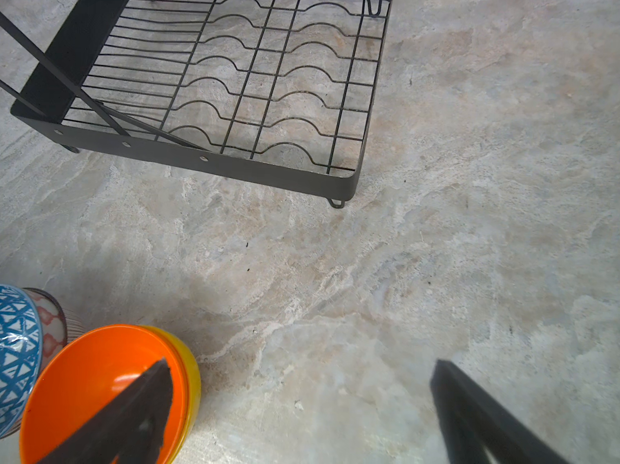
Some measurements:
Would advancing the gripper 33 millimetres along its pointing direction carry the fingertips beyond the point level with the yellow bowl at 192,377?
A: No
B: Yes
A: No
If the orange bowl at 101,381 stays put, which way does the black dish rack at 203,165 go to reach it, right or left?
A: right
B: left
B: left
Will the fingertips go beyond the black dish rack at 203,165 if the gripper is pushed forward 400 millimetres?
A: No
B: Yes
B: Yes
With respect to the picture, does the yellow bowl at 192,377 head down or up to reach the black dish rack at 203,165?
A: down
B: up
B: up
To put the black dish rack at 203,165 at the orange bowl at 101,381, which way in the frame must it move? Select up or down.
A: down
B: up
A: down
